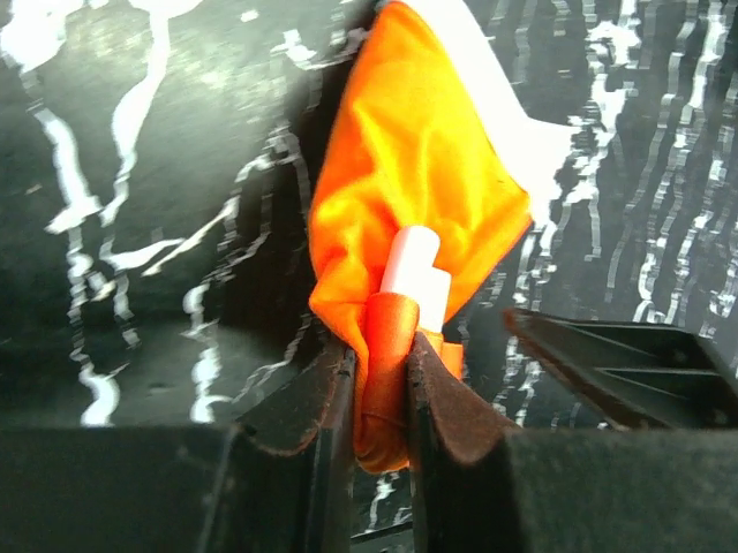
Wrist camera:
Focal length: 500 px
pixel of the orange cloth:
406,196
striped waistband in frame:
0
